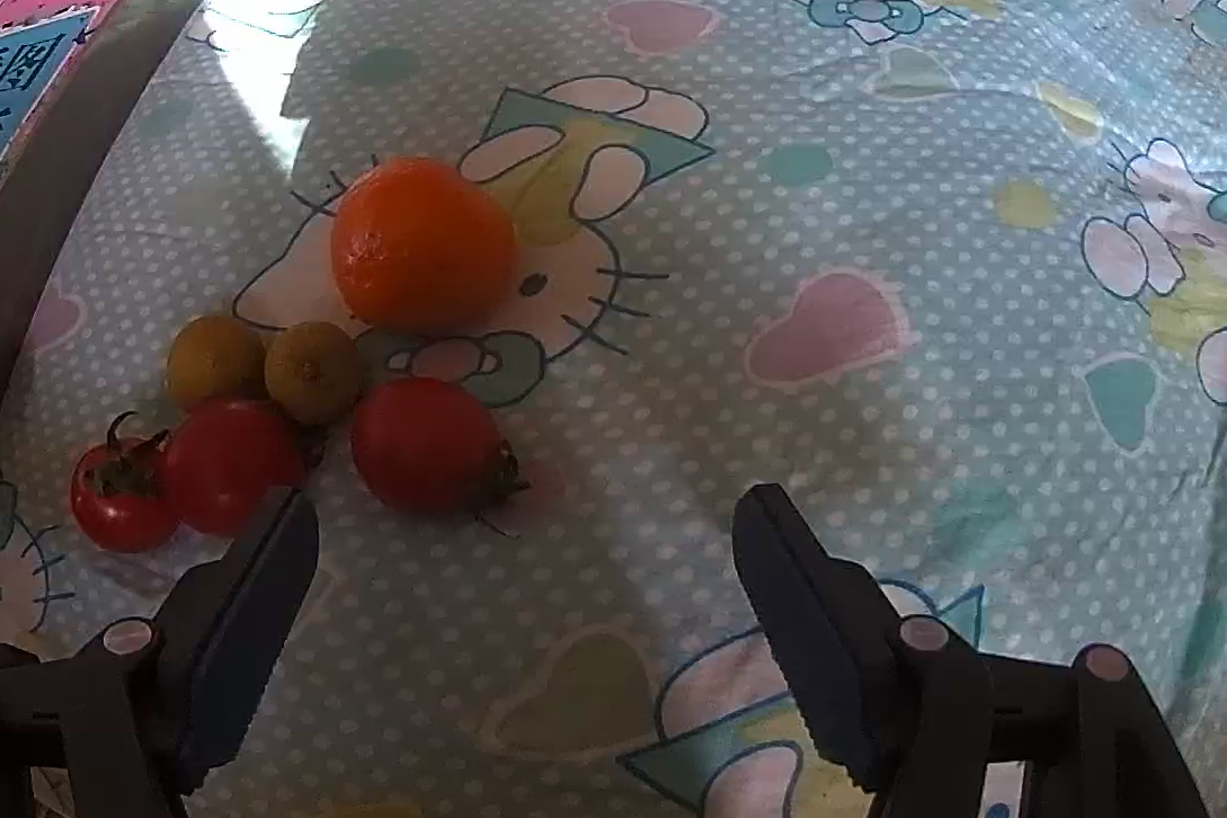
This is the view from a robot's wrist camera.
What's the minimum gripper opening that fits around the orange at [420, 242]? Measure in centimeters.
4.2

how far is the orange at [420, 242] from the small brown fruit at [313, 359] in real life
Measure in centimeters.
3.5

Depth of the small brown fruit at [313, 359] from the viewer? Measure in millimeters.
147

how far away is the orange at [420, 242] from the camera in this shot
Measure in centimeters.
14.4

